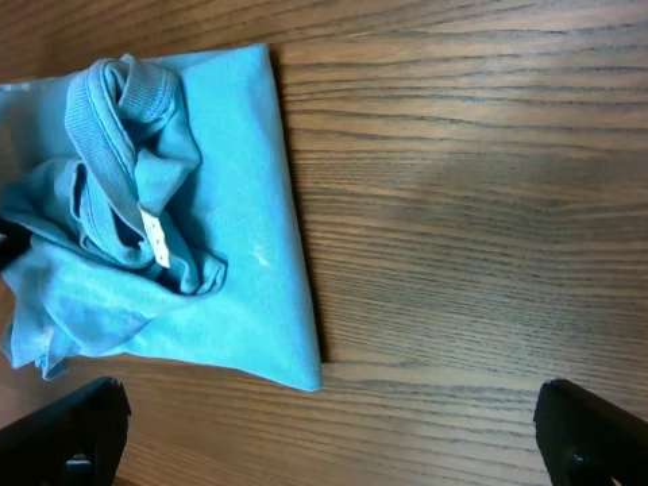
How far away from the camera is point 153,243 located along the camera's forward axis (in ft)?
0.743

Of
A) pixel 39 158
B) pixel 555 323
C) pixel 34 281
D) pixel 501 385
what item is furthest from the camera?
pixel 34 281

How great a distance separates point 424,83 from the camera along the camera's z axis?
7.48 inches

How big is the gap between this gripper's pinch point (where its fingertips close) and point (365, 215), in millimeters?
136

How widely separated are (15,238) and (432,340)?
0.834 feet

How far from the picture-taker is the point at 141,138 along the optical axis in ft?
0.733

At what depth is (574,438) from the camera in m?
0.080

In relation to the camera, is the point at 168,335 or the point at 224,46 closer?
the point at 224,46

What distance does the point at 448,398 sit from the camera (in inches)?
9.11

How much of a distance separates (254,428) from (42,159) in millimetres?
219

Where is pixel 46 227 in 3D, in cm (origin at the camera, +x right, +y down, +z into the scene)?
(-16.4, -0.9, 26.0)

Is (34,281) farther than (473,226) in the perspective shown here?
Yes

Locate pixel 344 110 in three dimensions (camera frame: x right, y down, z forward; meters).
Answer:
(0.010, -0.064, 0.209)

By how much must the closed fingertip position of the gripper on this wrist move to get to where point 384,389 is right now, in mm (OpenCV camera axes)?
(33, 49, 153)

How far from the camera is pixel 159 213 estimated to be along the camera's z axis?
22.0cm

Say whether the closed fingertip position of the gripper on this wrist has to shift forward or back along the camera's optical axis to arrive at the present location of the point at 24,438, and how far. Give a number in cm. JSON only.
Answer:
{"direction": "back", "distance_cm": 2.9}

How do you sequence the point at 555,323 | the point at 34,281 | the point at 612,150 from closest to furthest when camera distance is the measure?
the point at 612,150
the point at 555,323
the point at 34,281

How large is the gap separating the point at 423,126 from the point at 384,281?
0.080 meters

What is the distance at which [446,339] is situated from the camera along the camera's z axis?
0.728ft

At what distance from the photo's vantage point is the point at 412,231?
8.37 inches

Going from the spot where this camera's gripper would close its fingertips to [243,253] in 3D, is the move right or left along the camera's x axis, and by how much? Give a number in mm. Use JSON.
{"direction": "left", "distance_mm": 43}

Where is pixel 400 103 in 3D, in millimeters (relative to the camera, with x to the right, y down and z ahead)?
(35, -63, 197)

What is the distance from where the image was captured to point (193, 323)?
0.860 ft

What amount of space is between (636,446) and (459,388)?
0.170 meters

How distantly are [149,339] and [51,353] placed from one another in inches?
3.21

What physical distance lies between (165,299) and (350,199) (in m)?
0.122
